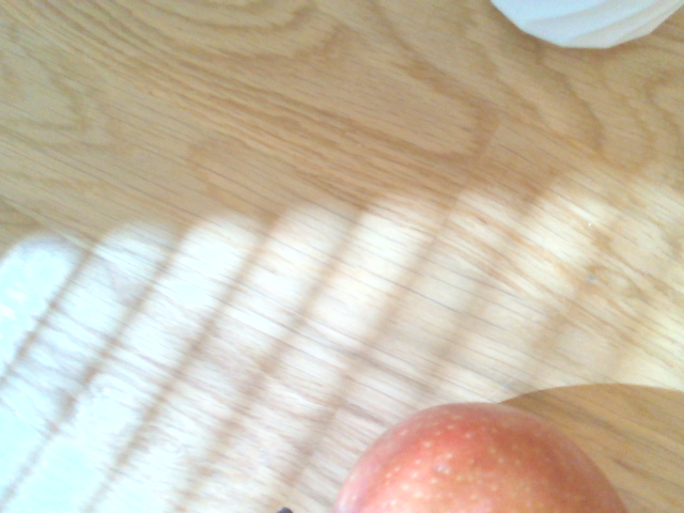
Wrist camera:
(1) Please report the distance between the lens and the surface at (71,484). [millimetres] Tell me briefly.
Solution: Depth: 203 millimetres.
(2) Camera distance of the surface at (79,208) (millimetres)? Tell me briefly.
Solution: Close to 216 millimetres.
(3) At what distance from the camera does the surface at (67,42) appear (millimetres)? Tell me briefly.
Solution: 225 millimetres from the camera.
